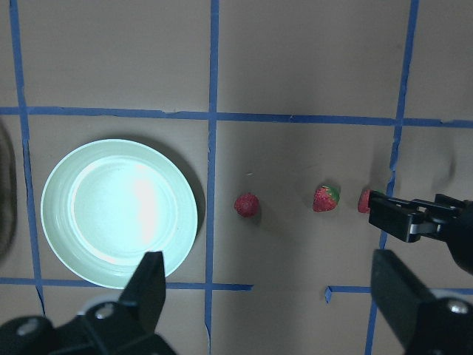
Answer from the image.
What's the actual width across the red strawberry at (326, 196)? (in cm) roughly 3.0 cm
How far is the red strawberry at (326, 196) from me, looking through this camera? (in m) roughly 0.431 m
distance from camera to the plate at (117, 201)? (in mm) roughly 451 mm
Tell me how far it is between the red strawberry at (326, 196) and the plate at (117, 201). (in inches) roughly 10.6 in
